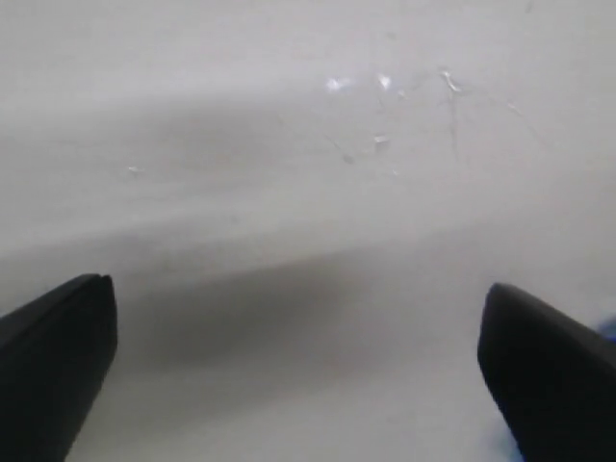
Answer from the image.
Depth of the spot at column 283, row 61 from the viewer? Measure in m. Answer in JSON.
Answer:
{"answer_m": 0.175}
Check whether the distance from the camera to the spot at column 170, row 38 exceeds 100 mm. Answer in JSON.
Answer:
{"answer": true}
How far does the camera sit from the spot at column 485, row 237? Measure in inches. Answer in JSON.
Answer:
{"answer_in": 7.8}
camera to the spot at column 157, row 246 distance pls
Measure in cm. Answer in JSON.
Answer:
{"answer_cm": 17.6}
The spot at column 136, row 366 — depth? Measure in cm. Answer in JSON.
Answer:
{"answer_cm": 18.0}
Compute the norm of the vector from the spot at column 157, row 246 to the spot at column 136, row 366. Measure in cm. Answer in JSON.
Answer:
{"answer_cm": 4.6}
